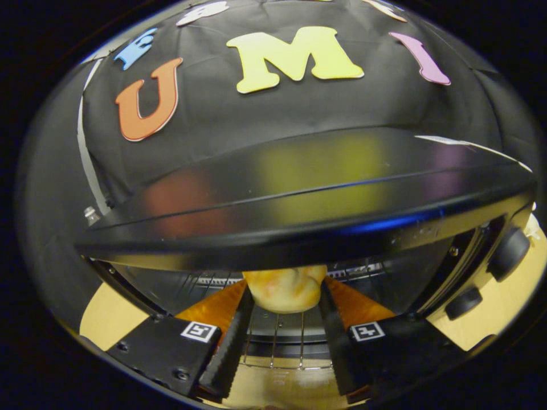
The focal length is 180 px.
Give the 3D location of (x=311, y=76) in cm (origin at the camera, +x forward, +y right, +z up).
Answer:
(34.0, 8.7, 37.6)

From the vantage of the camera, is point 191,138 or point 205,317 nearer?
point 205,317

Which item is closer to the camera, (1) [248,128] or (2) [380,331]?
(2) [380,331]

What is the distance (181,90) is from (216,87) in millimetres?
117

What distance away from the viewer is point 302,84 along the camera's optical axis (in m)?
0.354

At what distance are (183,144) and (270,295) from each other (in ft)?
1.579

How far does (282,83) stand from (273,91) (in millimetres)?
36

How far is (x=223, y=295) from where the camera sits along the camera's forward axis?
0.386 ft

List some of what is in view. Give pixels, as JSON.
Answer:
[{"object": "black toaster oven", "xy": [305, 199]}, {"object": "light wooden table", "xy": [106, 324]}, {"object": "wire rack", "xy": [282, 341]}]

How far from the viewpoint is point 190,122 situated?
0.410 m

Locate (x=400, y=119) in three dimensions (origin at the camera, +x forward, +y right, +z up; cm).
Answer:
(34.8, 33.2, 26.7)

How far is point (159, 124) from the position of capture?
0.410 meters

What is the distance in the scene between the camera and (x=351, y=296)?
102 mm

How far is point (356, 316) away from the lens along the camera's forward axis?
7.8 cm

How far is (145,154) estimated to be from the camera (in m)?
0.444

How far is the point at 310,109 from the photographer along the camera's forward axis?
378 mm

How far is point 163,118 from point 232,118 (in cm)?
22.5

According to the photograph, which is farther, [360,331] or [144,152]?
[144,152]
